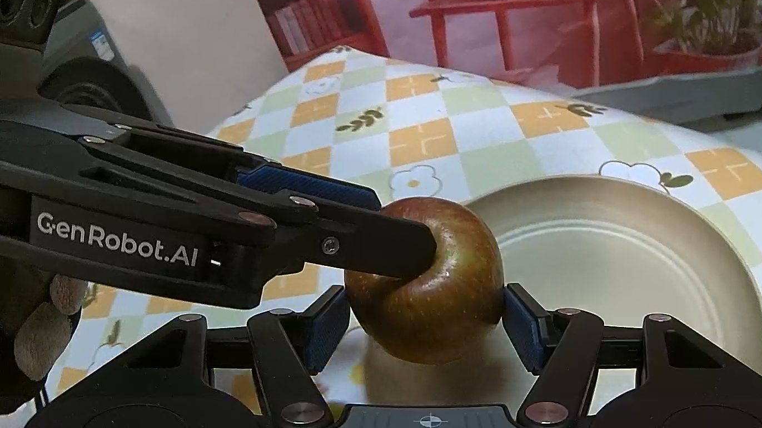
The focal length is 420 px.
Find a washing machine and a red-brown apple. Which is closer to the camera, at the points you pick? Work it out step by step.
Washing machine: pixel (84, 68), depth ≈ 82.4 cm
Red-brown apple: pixel (431, 318), depth ≈ 12.8 cm
Comparison: 12.8 < 82.4
Answer: red-brown apple
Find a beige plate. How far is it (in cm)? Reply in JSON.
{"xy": [622, 251], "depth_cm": 21.6}
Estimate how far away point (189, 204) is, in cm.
7.3
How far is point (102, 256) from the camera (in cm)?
6.1
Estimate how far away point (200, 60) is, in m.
1.077
